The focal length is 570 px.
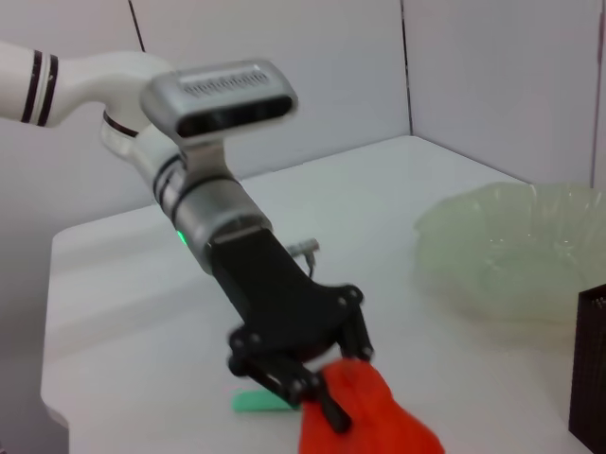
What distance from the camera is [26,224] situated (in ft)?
2.756

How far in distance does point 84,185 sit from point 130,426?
0.487m

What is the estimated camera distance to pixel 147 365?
0.520 m

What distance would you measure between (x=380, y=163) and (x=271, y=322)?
0.591m

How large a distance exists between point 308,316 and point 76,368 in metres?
0.301

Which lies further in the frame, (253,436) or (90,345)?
(90,345)

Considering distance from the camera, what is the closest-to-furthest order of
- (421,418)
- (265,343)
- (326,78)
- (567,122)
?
1. (265,343)
2. (421,418)
3. (567,122)
4. (326,78)

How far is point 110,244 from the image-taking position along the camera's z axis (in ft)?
2.531

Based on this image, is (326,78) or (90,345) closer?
(90,345)

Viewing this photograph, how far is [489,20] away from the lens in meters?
0.713

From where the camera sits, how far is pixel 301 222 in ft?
2.432

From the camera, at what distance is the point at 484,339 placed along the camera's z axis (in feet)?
1.585

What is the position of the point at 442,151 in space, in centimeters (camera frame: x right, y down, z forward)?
(20.5, -11.8, 88.6)

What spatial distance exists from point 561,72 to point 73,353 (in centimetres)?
58.1

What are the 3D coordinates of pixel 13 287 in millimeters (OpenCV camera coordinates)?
(-444, 88, 869)

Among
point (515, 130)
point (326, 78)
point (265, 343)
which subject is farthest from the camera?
point (326, 78)

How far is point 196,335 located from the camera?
552mm

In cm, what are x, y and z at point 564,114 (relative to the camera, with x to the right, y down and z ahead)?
(28.2, -12.6, 64.0)

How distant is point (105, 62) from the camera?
465mm

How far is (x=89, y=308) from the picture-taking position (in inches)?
24.67

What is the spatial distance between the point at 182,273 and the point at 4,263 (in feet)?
1.155

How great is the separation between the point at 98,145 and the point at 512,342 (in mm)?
628
